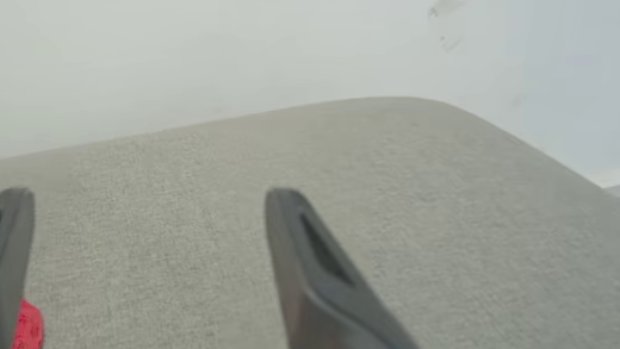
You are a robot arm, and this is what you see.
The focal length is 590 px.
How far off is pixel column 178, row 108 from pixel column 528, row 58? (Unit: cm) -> 43.7
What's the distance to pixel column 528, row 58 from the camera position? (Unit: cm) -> 80.6
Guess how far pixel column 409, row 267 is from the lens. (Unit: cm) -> 33.0
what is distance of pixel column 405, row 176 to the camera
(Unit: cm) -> 41.4
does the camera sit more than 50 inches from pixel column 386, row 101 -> Nope.
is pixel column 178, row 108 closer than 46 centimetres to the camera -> Nope.
